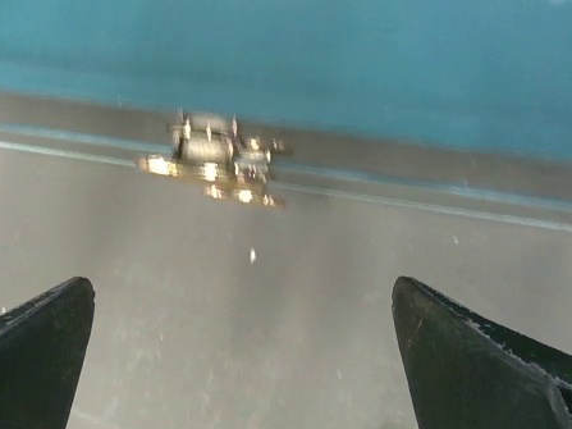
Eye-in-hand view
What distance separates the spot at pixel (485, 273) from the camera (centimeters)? Approx. 26.4cm.
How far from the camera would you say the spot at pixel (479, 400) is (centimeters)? Approx. 9.6cm.
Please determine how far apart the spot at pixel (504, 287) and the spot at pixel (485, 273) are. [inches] Approx. 0.5in.
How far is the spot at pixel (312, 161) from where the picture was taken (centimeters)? Approx. 17.9cm.
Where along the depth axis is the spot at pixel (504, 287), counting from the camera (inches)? Approx. 10.3in.
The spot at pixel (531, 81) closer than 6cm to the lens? No.
